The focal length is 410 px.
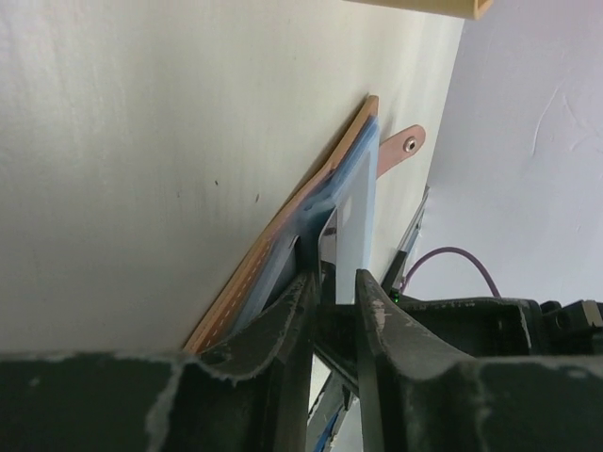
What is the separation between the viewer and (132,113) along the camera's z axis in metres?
0.07

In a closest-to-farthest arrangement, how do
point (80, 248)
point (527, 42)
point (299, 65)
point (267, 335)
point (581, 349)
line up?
point (80, 248), point (267, 335), point (299, 65), point (581, 349), point (527, 42)

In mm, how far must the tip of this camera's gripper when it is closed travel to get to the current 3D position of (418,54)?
194

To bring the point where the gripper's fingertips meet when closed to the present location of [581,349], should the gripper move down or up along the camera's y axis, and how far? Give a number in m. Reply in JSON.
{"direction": "down", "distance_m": 0.025}

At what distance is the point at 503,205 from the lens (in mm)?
614

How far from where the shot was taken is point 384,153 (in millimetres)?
222

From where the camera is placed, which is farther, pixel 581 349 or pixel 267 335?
pixel 581 349

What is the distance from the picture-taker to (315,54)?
0.399 ft

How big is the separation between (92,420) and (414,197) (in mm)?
471

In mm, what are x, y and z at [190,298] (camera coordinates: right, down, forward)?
(-25, 17, 97)

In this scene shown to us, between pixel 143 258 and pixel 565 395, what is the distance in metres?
0.07

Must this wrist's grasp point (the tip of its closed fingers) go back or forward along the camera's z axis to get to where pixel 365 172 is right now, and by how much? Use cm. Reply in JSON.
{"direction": "forward", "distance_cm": 2.8}

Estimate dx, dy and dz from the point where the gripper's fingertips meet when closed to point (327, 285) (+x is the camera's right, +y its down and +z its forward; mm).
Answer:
(-1, 5, 13)

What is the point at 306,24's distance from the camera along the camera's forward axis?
0.11m

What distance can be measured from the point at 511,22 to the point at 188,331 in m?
0.59

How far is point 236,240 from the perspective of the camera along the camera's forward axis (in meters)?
0.11

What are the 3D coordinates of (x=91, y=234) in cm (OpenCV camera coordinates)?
(-3.2, 0.1, 6.6)

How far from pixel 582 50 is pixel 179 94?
1.978ft

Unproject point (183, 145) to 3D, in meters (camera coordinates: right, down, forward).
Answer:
(-0.022, -0.015, 0.080)

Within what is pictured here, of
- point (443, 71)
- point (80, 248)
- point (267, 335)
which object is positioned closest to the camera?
point (80, 248)

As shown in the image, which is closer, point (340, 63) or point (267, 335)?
point (267, 335)

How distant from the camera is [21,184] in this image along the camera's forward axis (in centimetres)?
5.4

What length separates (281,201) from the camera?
5.01 inches

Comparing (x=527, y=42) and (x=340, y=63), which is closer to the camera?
(x=340, y=63)

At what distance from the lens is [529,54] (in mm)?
519

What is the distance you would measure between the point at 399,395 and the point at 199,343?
6.1 cm

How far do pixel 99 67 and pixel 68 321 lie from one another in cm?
3.9
